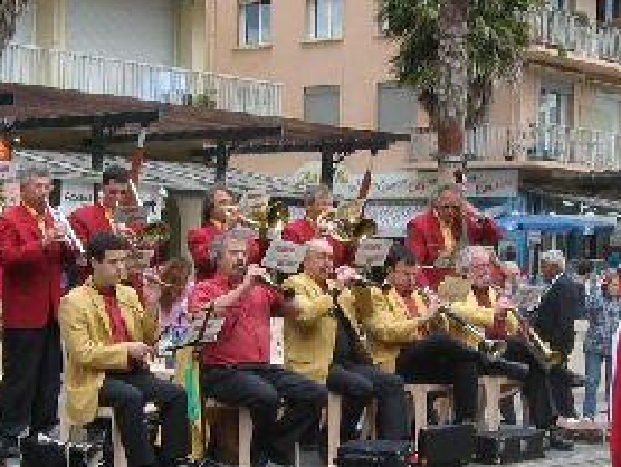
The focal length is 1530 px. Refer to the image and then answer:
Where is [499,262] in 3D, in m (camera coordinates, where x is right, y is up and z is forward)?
(1.57, -0.24, 12.69)

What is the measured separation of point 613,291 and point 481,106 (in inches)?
532

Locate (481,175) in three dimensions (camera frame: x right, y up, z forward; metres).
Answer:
(4.48, 1.53, 40.18)

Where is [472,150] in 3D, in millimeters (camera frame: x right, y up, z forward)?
(4224, 2157, 40011)

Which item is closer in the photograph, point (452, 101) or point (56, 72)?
point (452, 101)

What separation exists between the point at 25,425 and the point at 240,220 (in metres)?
2.18

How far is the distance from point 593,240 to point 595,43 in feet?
17.6

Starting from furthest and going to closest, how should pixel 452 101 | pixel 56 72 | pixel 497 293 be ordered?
pixel 56 72 → pixel 452 101 → pixel 497 293

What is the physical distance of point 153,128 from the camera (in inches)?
1029

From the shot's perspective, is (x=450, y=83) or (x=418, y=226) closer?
(x=418, y=226)

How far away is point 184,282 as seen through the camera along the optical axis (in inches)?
403

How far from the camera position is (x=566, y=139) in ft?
134

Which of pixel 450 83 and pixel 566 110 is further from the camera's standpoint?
pixel 566 110

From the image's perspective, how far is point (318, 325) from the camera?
396 inches

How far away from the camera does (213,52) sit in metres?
43.6

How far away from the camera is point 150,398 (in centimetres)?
872

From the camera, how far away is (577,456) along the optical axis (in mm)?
11161

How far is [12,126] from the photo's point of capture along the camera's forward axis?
24431 millimetres

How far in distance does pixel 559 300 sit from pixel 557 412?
2.66 m

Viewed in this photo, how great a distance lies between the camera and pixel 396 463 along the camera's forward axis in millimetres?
9283

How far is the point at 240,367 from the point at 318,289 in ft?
2.69

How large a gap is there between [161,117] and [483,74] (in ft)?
23.5

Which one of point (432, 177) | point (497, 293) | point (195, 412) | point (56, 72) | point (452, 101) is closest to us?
point (195, 412)
